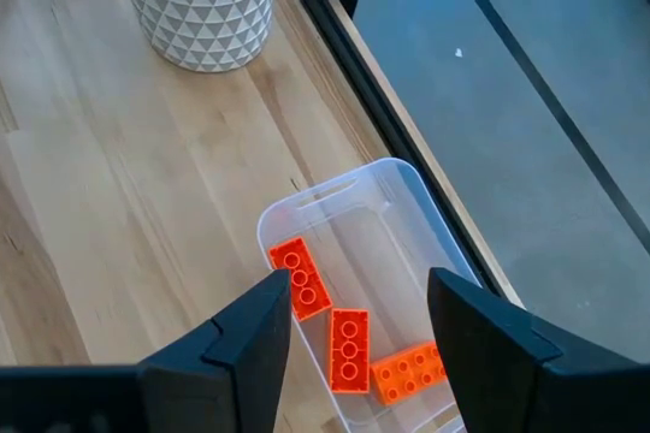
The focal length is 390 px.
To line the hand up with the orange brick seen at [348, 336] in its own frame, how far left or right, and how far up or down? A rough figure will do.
Right by 1cm, down by 16cm.
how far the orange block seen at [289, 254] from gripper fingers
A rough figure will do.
23cm.
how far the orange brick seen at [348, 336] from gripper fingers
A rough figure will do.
24cm.
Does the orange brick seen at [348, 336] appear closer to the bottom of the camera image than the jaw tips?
Yes.
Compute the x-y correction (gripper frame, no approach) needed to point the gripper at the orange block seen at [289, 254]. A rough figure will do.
Left by 4cm, down by 9cm.
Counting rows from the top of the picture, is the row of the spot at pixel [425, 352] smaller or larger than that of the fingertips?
Larger.
